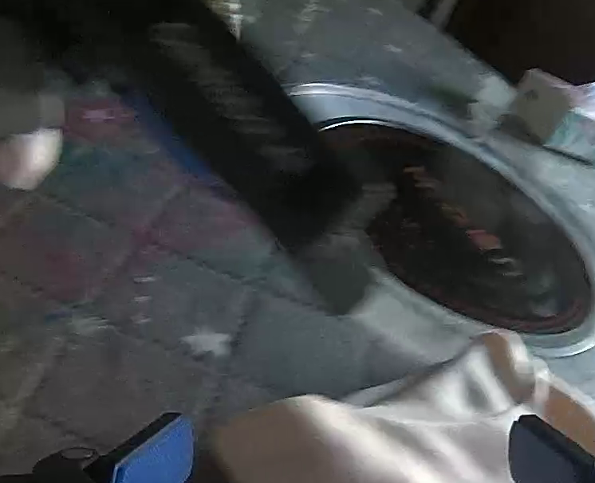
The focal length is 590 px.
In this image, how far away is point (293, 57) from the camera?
0.49 m

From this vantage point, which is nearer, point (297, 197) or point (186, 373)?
point (297, 197)

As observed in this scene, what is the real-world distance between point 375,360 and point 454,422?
5.4 cm

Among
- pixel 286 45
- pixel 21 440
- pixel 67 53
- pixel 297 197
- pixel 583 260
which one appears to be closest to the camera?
pixel 297 197

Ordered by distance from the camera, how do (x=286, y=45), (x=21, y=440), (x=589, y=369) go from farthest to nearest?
(x=286, y=45), (x=589, y=369), (x=21, y=440)

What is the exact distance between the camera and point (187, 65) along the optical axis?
10.2 centimetres

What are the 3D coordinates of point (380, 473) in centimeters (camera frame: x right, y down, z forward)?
(2.5, 7.2, 17.4)

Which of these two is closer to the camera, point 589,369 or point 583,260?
point 589,369

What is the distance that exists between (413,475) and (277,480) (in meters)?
0.04

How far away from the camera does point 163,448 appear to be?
118 mm

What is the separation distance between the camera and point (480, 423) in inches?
8.29

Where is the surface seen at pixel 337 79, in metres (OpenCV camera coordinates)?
(0.033, -0.139, 0.495)

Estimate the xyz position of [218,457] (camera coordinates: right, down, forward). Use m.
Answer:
(-0.025, 0.067, 0.175)

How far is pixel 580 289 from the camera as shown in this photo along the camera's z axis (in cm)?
38.4

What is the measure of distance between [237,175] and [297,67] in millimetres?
400

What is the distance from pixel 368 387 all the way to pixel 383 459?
5.8 centimetres

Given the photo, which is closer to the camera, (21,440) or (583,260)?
(21,440)

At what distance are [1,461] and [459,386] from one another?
0.17 m

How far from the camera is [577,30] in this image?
2.20 m

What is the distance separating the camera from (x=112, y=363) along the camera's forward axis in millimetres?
203

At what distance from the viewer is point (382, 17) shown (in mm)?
724

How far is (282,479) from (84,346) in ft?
0.29

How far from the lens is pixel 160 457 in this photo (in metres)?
0.12
